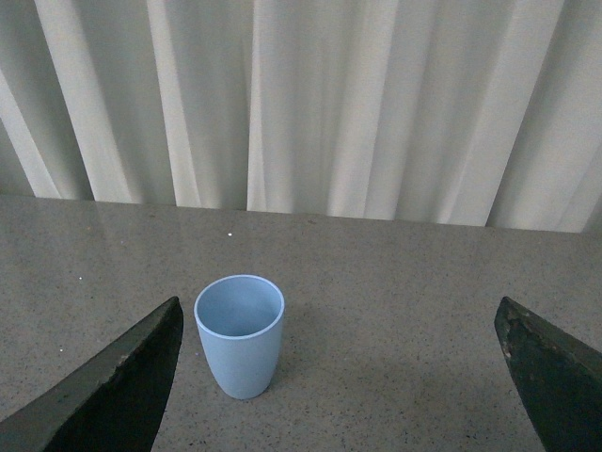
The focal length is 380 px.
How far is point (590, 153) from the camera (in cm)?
56.4
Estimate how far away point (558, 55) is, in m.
0.523
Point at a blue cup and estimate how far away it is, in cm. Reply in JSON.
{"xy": [239, 310], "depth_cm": 38.4}
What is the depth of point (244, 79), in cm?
59.0
